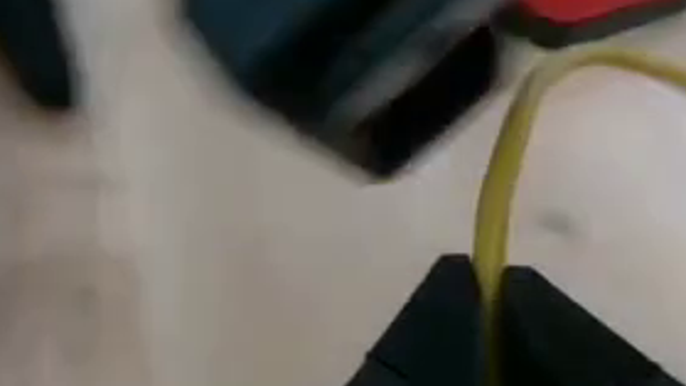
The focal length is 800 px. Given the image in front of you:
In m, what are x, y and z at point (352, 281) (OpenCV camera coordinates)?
(0.003, 0.024, 0.224)

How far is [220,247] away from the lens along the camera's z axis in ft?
0.736

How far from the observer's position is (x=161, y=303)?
20.9cm

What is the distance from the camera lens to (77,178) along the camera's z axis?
0.760 ft

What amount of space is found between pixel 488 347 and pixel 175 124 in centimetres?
18.4

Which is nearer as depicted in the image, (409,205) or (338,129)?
(338,129)

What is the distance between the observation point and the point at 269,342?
20.7cm

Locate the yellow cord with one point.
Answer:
(490, 325)

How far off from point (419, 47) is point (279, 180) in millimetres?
149

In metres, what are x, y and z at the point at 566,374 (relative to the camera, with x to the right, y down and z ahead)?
(0.021, 0.017, 0.072)

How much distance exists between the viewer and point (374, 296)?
0.222m

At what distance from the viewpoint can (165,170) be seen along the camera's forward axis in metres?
0.240

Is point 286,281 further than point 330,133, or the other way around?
point 286,281

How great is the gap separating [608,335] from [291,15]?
0.046 meters

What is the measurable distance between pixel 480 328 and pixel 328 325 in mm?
132

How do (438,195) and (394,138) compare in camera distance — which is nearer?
(394,138)

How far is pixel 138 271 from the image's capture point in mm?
215

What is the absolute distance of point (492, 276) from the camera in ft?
0.328
